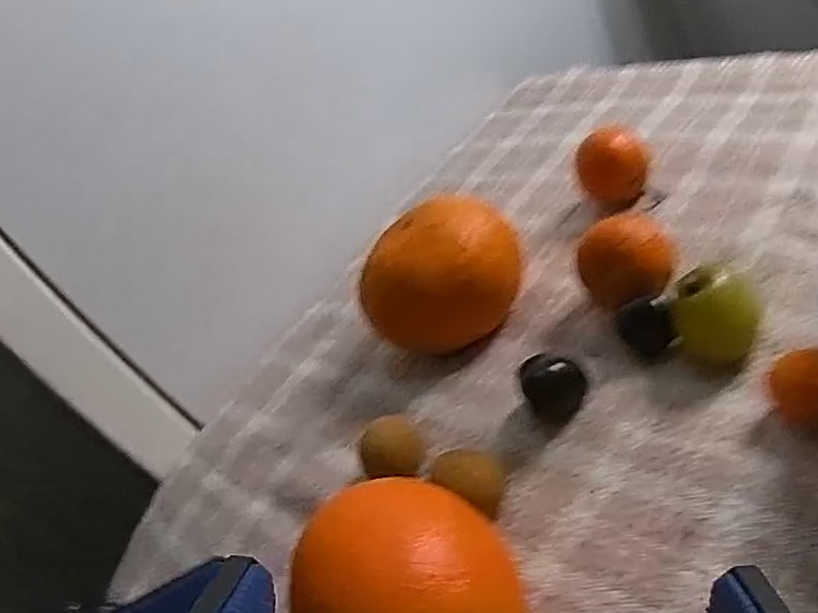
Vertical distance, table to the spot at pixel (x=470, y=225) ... 4.4 cm.
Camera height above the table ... 17.0 cm.
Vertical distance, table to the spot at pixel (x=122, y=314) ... 7.6 cm.
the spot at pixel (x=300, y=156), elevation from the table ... 6.5 cm.
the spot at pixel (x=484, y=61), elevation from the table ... 2.7 cm.
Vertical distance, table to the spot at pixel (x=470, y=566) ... 4.0 cm.
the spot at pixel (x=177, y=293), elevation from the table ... 5.9 cm.
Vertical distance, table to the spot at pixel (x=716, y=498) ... 0.0 cm.
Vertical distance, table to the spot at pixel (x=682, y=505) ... 0.0 cm.
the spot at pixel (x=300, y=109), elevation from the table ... 8.9 cm.
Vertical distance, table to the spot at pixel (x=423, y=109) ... 3.1 cm.
